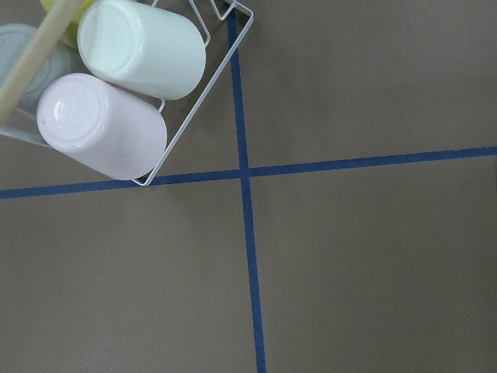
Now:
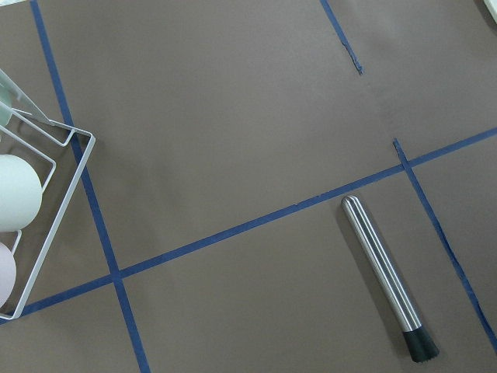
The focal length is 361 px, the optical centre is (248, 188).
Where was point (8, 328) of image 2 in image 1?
[138, 192]
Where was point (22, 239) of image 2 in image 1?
[162, 110]
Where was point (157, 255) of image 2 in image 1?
[289, 163]
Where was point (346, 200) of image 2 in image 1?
out of view
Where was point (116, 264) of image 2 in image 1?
[246, 161]
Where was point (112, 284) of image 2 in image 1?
[239, 180]
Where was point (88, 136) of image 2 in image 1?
[246, 15]
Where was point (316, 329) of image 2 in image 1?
[434, 286]
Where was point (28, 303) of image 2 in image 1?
[158, 174]
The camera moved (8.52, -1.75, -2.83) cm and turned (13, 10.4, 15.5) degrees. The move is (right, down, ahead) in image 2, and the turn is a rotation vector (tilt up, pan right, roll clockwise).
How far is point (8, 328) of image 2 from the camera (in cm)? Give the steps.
Match in image 1: (138, 192)
Lens distortion: small
Without the rotation = (138, 192) rotated by (-13, -10.4, -15.5) degrees = (73, 321)
Parallax in x = 73 - 8 = 65 px
Pixels from centre = 73 - 248 = -175 px
Depth = (focal length * move right - pixels from centre * move ahead) / parallax = (361 * 8.52 - (-175) * (-2.83)) / 65 = (3075.72 - 495.25) / 65 = 2580.47 / 65 = 39.7 cm
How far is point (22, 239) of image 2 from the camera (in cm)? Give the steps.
Match in image 1: (162, 110)
Lens distortion: small
Without the rotation = (162, 110) rotated by (-13, -10.4, -15.5) degrees = (84, 226)
Parallax in x = 84 - 22 = 62 px
Pixels from centre = 84 - 248 = -164 px
Depth = (focal length * move right - pixels from centre * move ahead) / parallax = (361 * 8.52 - (-164) * (-2.83)) / 62 = (3075.72 - 464.12) / 62 = 2611.6 / 62 = 42.1 cm
